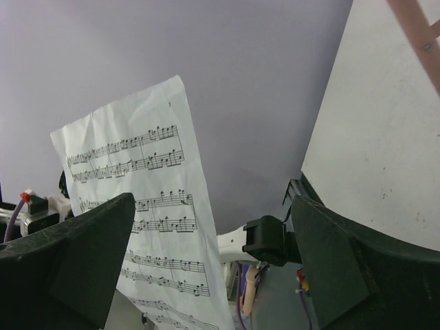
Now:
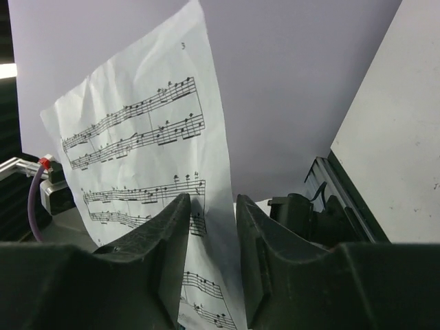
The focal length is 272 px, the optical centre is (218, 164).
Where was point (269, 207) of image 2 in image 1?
[245, 231]
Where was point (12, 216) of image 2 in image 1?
out of view
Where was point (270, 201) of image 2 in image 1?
[245, 227]
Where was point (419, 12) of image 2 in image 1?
[354, 47]
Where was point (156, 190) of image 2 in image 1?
moved
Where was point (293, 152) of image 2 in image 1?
[267, 177]
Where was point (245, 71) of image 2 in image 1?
[213, 107]
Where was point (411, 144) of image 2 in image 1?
[362, 161]
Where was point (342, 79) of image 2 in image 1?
[302, 107]
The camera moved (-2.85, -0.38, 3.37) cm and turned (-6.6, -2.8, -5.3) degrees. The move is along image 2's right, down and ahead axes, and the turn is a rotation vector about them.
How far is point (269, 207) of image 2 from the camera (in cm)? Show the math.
Match in image 1: (245, 231)
Lens distortion: small
Corrected for the turn = (245, 231) rotated by (6.6, 2.8, 5.3) degrees = (253, 202)
Disparity in x = 253 − 269 = -16 px
Pixels from centre = 253 − 218 = 35 px
Depth = (focal length × move right − pixels from centre × move ahead) / disparity = (272 × (-2.85) − 35 × 3.37) / (-16) = (-775.2 − 117.95) / (-16) = -893.15 / (-16) = 55.8 cm
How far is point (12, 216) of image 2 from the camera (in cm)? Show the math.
Match in image 1: out of view, so can't triangulate
Depth ≈ 290.8 cm
